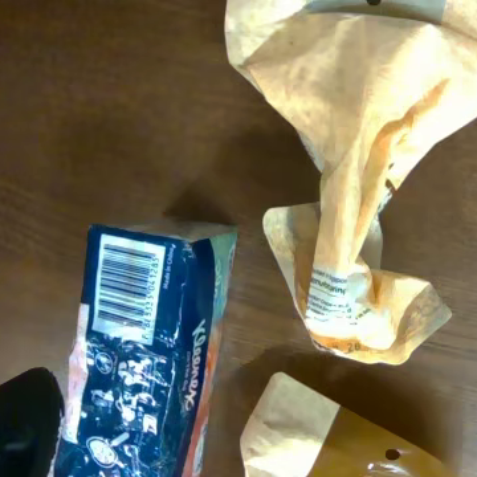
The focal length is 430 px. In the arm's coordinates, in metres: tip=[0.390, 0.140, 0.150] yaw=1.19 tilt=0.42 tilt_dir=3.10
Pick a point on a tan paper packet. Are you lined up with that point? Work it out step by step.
Tan paper packet: pixel (379, 78)
Spot straight below the gripper: (322, 305)
Gap right in the image ≈ 0.023 m
Gap up in the image ≈ 0.099 m
Image right, in the arm's axes = (cos(yaw), sin(yaw)) = (cos(1.19), sin(1.19)) = (0.372, 0.928)
Image up, in the arm's axes = (-sin(yaw), cos(yaw)) = (-0.928, 0.372)
Move = gap right × image right + gap up × image up = 0.023 × (0.372, 0.928) + 0.099 × (-0.928, 0.372) = (-0.083, 0.058) m
Goal = tip + move = (0.390, 0.140) + (-0.083, 0.058) = (0.307, 0.198) m
Length of the move = √((-0.083)² + 0.058²) = 0.101 m
Lined up (within 0.02 m)? 0.101 ≥ 0.02, so no
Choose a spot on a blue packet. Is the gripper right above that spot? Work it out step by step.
Blue packet: pixel (143, 355)
Spot straight below the gripper: (322, 305)
Gap right in the image ≈ -0.080 m
Gap up in the image ≈ -0.026 m
Image right, in the arm's axes = (cos(yaw), sin(yaw)) = (cos(1.19), sin(1.19)) = (0.372, 0.928)
Image up, in the arm's axes = (-sin(yaw), cos(yaw)) = (-0.928, 0.372)
Move = gap right × image right + gap up × image up = -0.080 × (0.372, 0.928) + (-0.026) × (-0.928, 0.372) = (-0.006, -0.084) m
Goal = tip + move = (0.390, 0.140) + (-0.006, -0.084) = (0.384, 0.056) m
Length of the move = √((-0.006)² + (-0.084)²) = 0.084 m
Lined up (within 0.02 m)? 0.084 ≥ 0.02, so no
